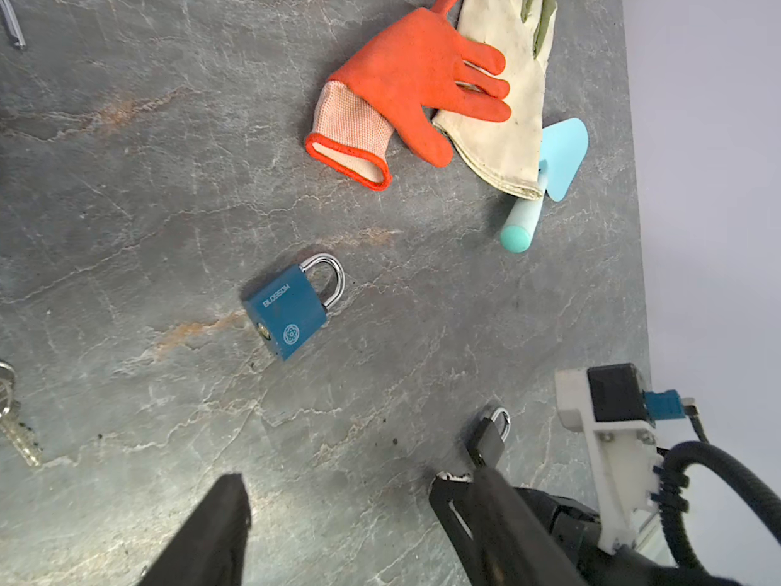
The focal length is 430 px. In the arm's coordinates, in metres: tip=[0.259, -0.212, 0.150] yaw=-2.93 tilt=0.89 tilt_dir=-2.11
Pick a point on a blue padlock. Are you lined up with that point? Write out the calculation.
Blue padlock: at (287, 311)
Spot straight below the gripper: (158, 409)
Gap right in the image ≈ 0.058 m
Gap up in the image ≈ 0.043 m
Image right, in the arm's axes = (cos(yaw), sin(yaw)) = (cos(-2.93), sin(-2.93)) = (-0.978, -0.210)
Image up, in the arm's axes = (-sin(yaw), cos(yaw)) = (0.210, -0.978)
Move = gap right * image right + gap up * image up = 0.058 * (-0.978, -0.210) + 0.043 * (0.210, -0.978) = (-0.048, -0.054) m
New position = tip + move = (0.259, -0.212) + (-0.048, -0.054) = (0.211, -0.266) m
Distance to move = sqrt((-0.048)^2 + (-0.054)^2) = 0.072 m
Lined up (within 0.02 m)? 0.072 >= 0.02, so no
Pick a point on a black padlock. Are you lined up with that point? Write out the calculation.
Black padlock: at (489, 440)
Spot straight below the gripper: (158, 409)
Gap right in the image ≈ 0.247 m
Gap up in the image ≈ -0.050 m
Image right, in the arm's axes = (cos(yaw), sin(yaw)) = (cos(-2.93), sin(-2.93)) = (-0.978, -0.210)
Image up, in the arm's axes = (-sin(yaw), cos(yaw)) = (0.210, -0.978)
Move = gap right * image right + gap up * image up = 0.247 * (-0.978, -0.210) + (-0.050) * (0.210, -0.978) = (-0.252, -0.003) m
New position = tip + move = (0.259, -0.212) + (-0.252, -0.003) = (0.007, -0.215) m
Distance to move = sqrt((-0.252)^2 + (-0.003)^2) = 0.252 m
Lined up (within 0.02 m)? 0.252 >= 0.02, so no
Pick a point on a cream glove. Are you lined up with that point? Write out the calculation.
Cream glove: at (509, 9)
Spot straight below the gripper: (158, 409)
Gap right in the image ≈ 0.285 m
Gap up in the image ≈ 0.307 m
Image right, in the arm's axes = (cos(yaw), sin(yaw)) = (cos(-2.93), sin(-2.93)) = (-0.978, -0.210)
Image up, in the arm's axes = (-sin(yaw), cos(yaw)) = (0.210, -0.978)
Move = gap right * image right + gap up * image up = 0.285 * (-0.978, -0.210) + 0.307 * (0.210, -0.978) = (-0.214, -0.360) m
New position = tip + move = (0.259, -0.212) + (-0.214, -0.360) = (0.045, -0.572) m
Distance to move = sqrt((-0.214)^2 + (-0.360)^2) = 0.419 m
Lined up (within 0.02 m)? 0.419 >= 0.02, so no
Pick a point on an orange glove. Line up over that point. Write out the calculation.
Orange glove: at (404, 72)
Spot straight below the gripper: (158, 409)
Gap right in the image ≈ 0.130 m
Gap up in the image ≈ 0.188 m
Image right, in the arm's axes = (cos(yaw), sin(yaw)) = (cos(-2.93), sin(-2.93)) = (-0.978, -0.210)
Image up, in the arm's axes = (-sin(yaw), cos(yaw)) = (0.210, -0.978)
Move = gap right * image right + gap up * image up = 0.130 * (-0.978, -0.210) + 0.188 * (0.210, -0.978) = (-0.088, -0.211) m
New position = tip + move = (0.259, -0.212) + (-0.088, -0.211) = (0.171, -0.423) m
Distance to move = sqrt((-0.088)^2 + (-0.211)^2) = 0.229 m
Already lined up (within 0.02 m)? 0.229 >= 0.02, so no
